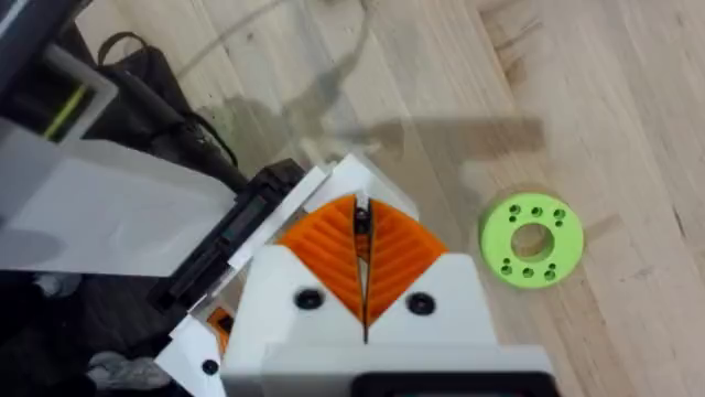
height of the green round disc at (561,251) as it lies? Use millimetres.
21mm
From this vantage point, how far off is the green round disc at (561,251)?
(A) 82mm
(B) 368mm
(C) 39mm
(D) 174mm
B
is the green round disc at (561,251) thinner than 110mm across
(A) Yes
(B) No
A
